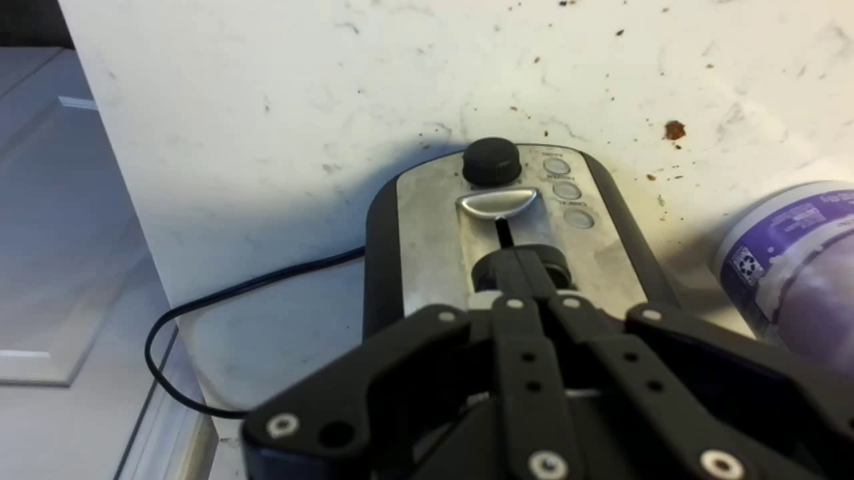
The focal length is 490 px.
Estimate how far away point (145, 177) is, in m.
0.283
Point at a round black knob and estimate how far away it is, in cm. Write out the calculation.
Location: (492, 162)
Edges: (463, 162), (520, 162)
Apparent size = 520 - 463 = 57 px
Actual size ≈ 2.7 cm
Depth = focal length · actual size / apparent size = 490 · 2.7 / 57 = 23.2 cm
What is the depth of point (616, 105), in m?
0.269
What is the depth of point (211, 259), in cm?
32.8
